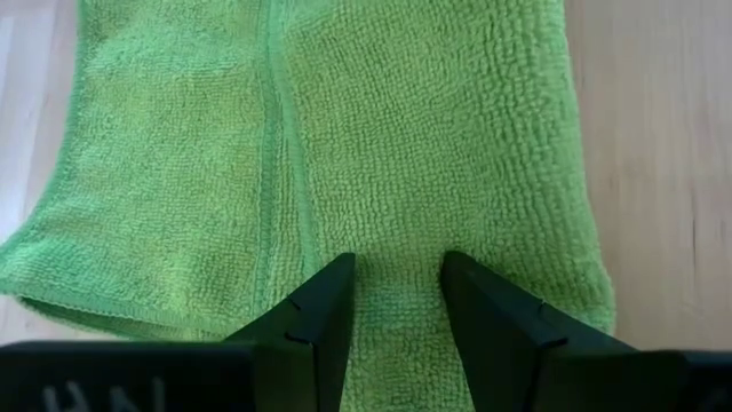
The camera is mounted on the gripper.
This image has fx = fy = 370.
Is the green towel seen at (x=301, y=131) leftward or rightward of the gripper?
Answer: The side of the gripper that the green towel is on is the left.
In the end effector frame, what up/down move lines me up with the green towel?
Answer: For the arm to point straight at the green towel, its up/down shift in the gripper's own frame is 1.5 inches up.
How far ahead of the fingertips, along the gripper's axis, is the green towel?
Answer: In the pointing direction, the distance still to close between the jaws and the green towel is 0.7 inches.
